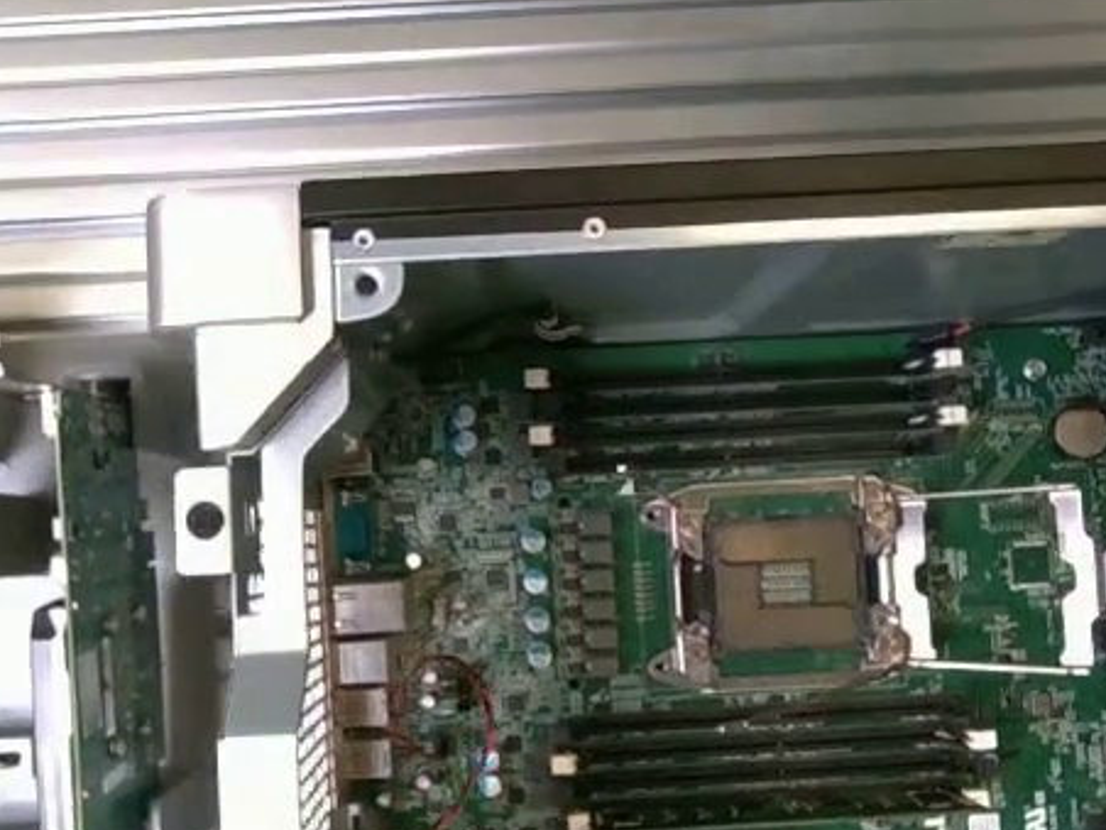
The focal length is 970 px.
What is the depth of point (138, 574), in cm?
33.5
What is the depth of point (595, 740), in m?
0.348
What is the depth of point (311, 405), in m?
0.219
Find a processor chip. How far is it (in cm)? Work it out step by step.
Position in the image: (784, 571)
Endpoints: (713, 588), (864, 579)
Span in pixels = √((864 - 713)² + (588 - 579)²) = 151 px
Real span ≈ 5.5 cm
Depth = focal length × real span / span in pixels = 970 × 5.5 / 151 = 35.3 cm
